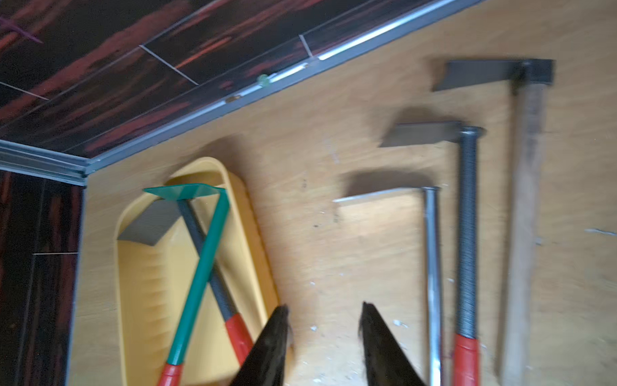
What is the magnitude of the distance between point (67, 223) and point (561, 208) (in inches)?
38.59

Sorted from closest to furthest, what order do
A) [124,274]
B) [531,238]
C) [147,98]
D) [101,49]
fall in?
1. [531,238]
2. [101,49]
3. [124,274]
4. [147,98]

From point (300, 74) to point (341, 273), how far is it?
1.123 feet

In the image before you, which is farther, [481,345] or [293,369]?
[293,369]

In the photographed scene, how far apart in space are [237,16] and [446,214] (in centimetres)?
40.1

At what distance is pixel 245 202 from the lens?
381 millimetres

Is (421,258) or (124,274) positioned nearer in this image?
(421,258)

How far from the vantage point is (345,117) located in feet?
1.23

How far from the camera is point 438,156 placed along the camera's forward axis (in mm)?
314

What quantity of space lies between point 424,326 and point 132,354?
42.1 cm

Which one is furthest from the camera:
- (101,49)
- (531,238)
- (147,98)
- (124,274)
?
(147,98)

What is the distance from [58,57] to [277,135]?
33.2cm

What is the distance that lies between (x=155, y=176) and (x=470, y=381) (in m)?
0.62

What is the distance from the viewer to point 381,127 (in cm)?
35.1

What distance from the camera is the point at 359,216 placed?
0.34 metres

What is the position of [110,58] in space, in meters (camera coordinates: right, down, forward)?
(-0.309, -0.197, 0.364)

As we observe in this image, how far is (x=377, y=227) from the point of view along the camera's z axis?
32.7 centimetres

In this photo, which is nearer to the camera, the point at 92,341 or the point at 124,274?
the point at 124,274

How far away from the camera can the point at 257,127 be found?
0.44 metres

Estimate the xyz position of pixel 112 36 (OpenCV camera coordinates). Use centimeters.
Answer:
(-27.9, -20.9, 33.3)

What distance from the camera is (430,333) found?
267 millimetres

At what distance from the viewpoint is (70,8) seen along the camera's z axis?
0.29m

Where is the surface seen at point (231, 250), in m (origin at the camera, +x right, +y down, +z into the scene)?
(-0.133, 0.093, 0.405)
